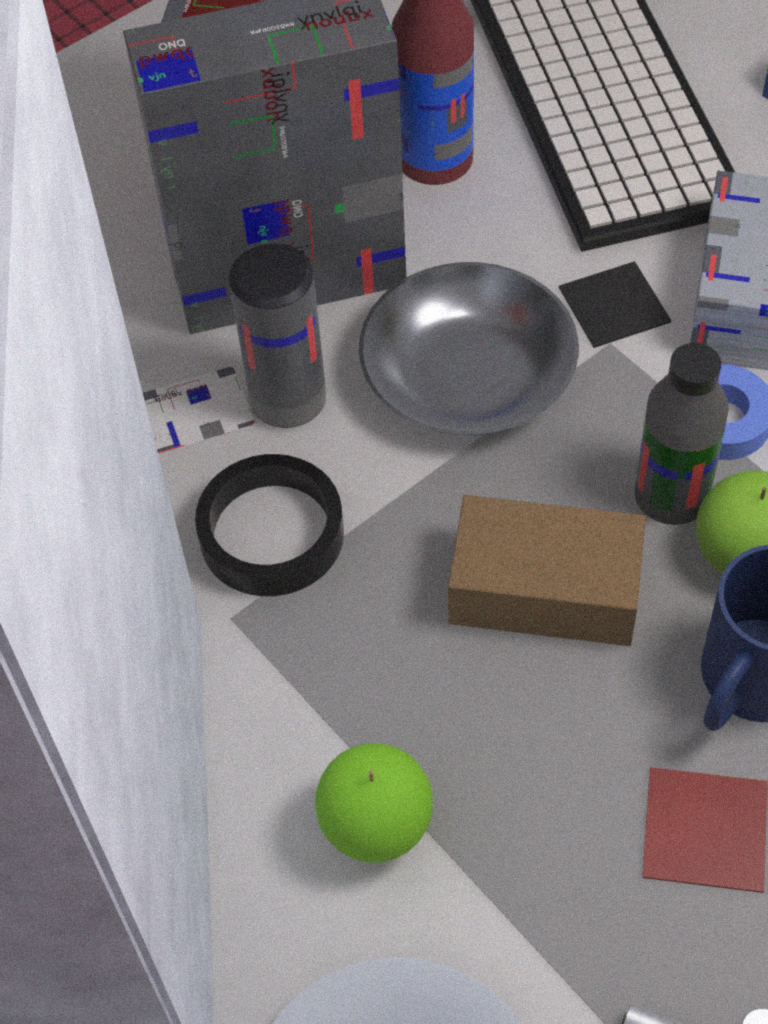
Q1. Can you tell me which is farther away, the box located at x=274, y=144 or pixel x=544, y=35?
A1. pixel x=544, y=35

Q2. Can you tell me which is farther away, pixel x=87, y=144 or pixel x=261, y=180?
A2. pixel x=87, y=144

Q3. How distant is the box located at x=274, y=144 from the tile located at x=614, y=304 in m? Just the number.
A3. 0.28

Q4. Pixel x=612, y=199 from the card located at x=197, y=409, distance in m? Just the number.
A4. 0.34

